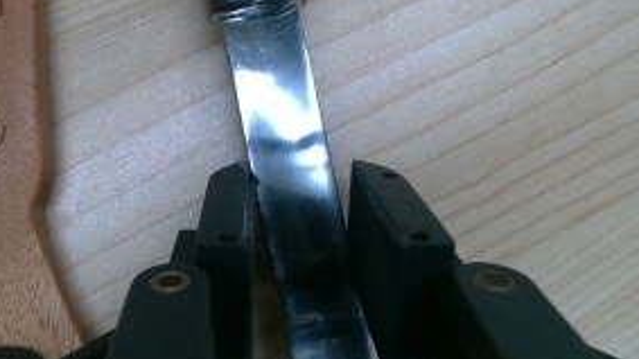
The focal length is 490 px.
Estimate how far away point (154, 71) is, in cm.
11.4
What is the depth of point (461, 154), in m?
0.12
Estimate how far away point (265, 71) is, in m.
0.09
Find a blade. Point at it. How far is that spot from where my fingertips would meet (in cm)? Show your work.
Where the fingertips would meet: at (293, 209), depth ≈ 11.4 cm
Blade: at (287, 152), depth ≈ 8.9 cm
Forward = object depth - fingertip depth = 8.9 - 11.4 = -2.5 cm
Right of the fingertips ≈ -0.3 cm
Down from the fingertips ≈ -1.2 cm
Total distance = √(forward² + right² + down²) = √((-2.5)² + (-0.3)² + (-1.2)²) = 2.8 cm
